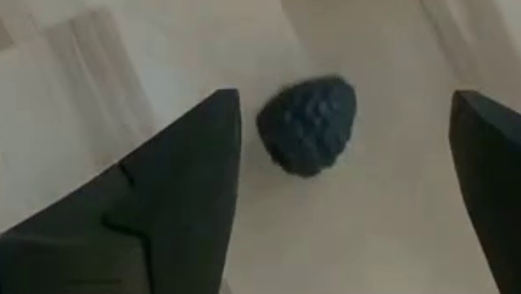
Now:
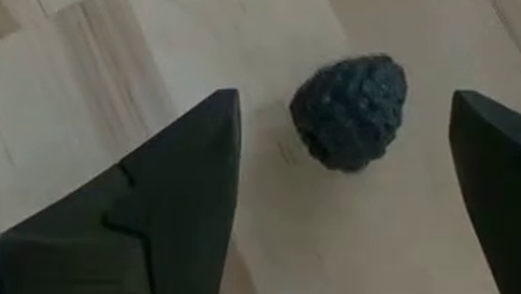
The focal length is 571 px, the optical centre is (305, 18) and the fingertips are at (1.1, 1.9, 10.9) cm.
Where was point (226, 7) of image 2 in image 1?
[202, 29]
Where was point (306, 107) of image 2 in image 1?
[270, 122]
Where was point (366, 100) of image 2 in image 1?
[320, 118]
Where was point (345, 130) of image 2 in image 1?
[303, 142]
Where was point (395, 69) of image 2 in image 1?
[347, 89]
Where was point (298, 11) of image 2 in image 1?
[264, 34]
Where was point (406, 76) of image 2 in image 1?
[356, 94]
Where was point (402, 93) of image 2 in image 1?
[353, 110]
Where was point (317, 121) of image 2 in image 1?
[279, 134]
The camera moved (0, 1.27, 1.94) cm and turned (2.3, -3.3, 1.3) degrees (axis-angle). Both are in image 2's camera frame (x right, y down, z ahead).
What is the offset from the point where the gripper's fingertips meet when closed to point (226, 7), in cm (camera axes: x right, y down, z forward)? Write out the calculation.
In image 1: (202, 29)
Lens distortion: small
Corrected for the turn = (202, 29) rotated by (-2.3, 3.3, -1.3) degrees = (236, 54)
Disparity in y = 54 - 7 = 47 px
Pixels from centre = 54 - 18 = 36 px
Depth = (focal length * move down - pixels from centre * move ahead) / disparity = (571 * 1.27 - 36 * 1.94) / 47 = (725.17 - 69.84) / 47 = 655.33 / 47 = 13.9 cm
Right of the camera = (x - centre x) * depth / focal length = (226 - 305) * 13.9 / 571 = -1.9 cm
Down from the camera = (y - centre y) * depth / focal length = (7 - 18) * 13.9 / 571 = -0.3 cm
From the fingertips = (right, down, depth) - fingertips = (-1.9, -0.3, 13.9) - (1.1, 1.9, 10.9) = (-3.0, -2.2, 3.0) cm
Between the fingers? no
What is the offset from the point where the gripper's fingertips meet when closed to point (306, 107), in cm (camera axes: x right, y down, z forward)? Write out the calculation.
In image 1: (270, 122)
Lens distortion: small
Corrected for the turn = (270, 122) rotated by (-2.3, 3.3, -1.3) degrees = (305, 146)
Disparity in y = 146 - 107 = 39 px
Pixels from centre = 146 - 18 = 128 px
Depth = (focal length * move down - pixels from centre * move ahead) / disparity = (571 * 1.27 - 128 * 1.94) / 39 = (725.17 - 248.32) / 39 = 476.85 / 39 = 12.2 cm
Right of the camera = (x - centre x) * depth / focal length = (306 - 305) * 12.2 / 571 = 0.0 cm
Down from the camera = (y - centre y) * depth / focal length = (107 - 18) * 12.2 / 571 = 1.9 cm
From the fingertips = (right, down, depth) - fingertips = (0.0, 1.9, 12.2) - (1.1, 1.9, 10.9) = (-1.1, 0.0, 1.3) cm
Between the fingers? maybe
